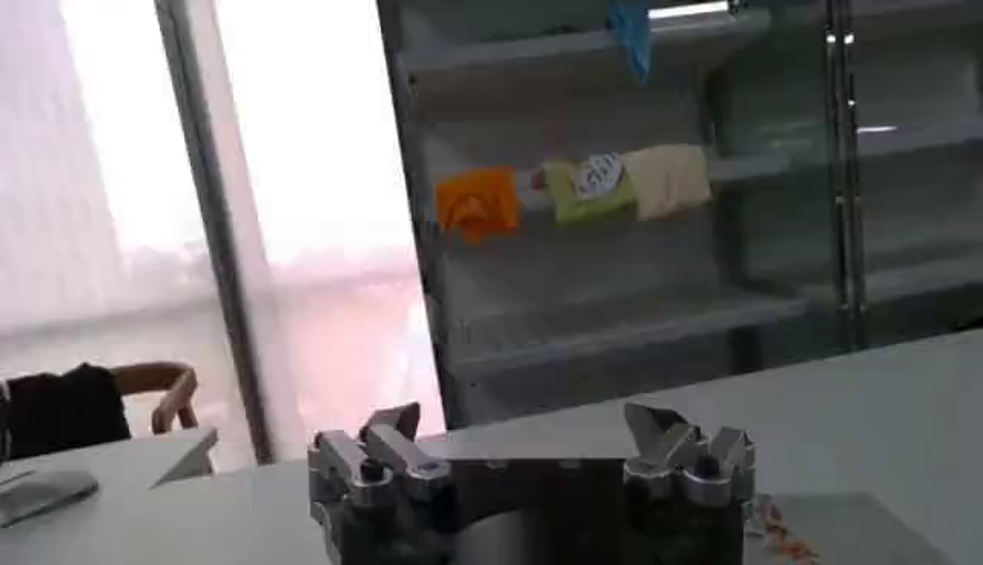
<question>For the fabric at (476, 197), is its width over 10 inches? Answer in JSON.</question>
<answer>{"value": false}</answer>
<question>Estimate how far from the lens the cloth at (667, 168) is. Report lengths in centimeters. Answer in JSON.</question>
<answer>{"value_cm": 118.7}</answer>
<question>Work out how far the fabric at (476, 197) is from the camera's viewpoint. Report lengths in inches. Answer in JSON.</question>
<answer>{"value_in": 44.6}</answer>
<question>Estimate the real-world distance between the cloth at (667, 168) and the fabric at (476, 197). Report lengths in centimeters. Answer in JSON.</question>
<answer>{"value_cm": 45.5}</answer>
